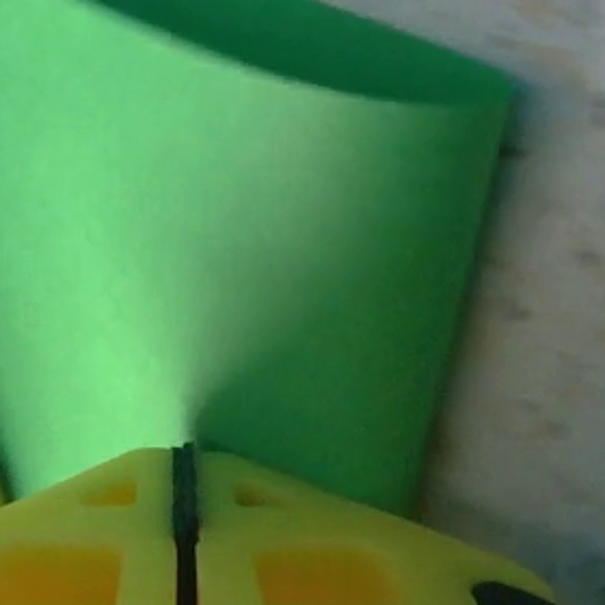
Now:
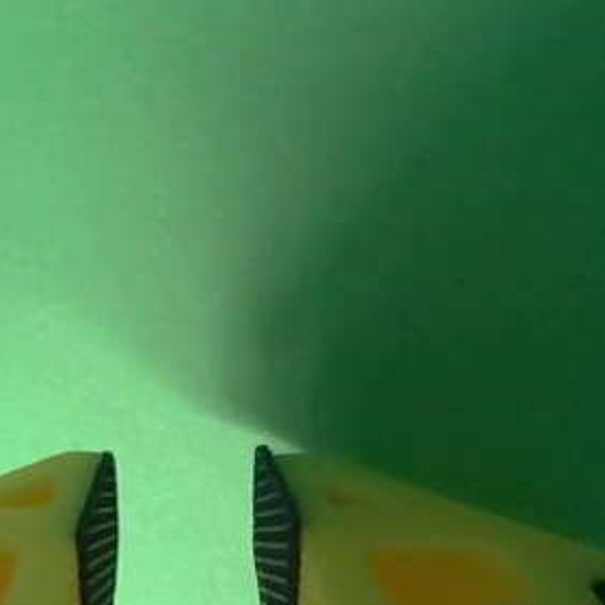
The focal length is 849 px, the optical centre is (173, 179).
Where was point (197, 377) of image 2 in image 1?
hidden
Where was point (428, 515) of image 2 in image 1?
on the gripper
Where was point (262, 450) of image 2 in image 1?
on the gripper
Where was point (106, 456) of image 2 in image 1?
on the gripper
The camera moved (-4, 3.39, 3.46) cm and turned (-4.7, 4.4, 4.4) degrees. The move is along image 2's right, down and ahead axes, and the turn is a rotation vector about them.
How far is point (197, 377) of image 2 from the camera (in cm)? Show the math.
Match in image 1: hidden, so can't triangulate
Estimated depth ≈ 11.5 cm
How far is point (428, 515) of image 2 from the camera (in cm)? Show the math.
Match in image 1: it moves with the camera, so can't triangulate
Estimated depth ≈ 7.3 cm
